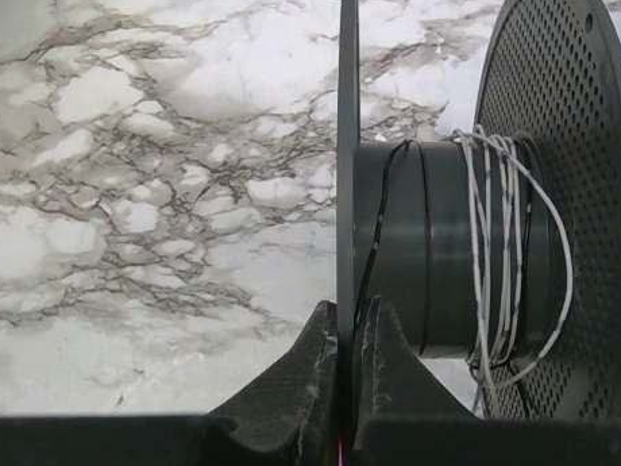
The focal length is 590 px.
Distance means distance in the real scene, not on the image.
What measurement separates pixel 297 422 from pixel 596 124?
11.1 centimetres

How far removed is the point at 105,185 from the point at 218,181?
0.243 feet

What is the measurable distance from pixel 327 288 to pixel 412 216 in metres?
0.221

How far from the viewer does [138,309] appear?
1.277 feet

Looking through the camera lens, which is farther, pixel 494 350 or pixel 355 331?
pixel 494 350

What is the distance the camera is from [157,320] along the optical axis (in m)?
0.387

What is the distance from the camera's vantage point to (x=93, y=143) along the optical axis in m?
0.423

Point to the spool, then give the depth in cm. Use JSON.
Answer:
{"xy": [443, 249], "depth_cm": 17.0}

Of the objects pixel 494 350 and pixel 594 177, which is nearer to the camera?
pixel 594 177

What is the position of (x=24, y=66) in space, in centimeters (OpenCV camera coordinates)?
(-19.9, -11.7, 44.1)

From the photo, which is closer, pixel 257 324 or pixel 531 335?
pixel 531 335

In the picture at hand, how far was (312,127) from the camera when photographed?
421mm

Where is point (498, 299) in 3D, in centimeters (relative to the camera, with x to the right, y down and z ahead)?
(5.6, 2.0, 16.7)

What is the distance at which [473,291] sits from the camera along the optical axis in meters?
0.169

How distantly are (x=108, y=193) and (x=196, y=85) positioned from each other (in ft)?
0.321

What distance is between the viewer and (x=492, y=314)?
169 mm

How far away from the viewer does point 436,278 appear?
170 mm

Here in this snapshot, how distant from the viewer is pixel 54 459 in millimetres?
34
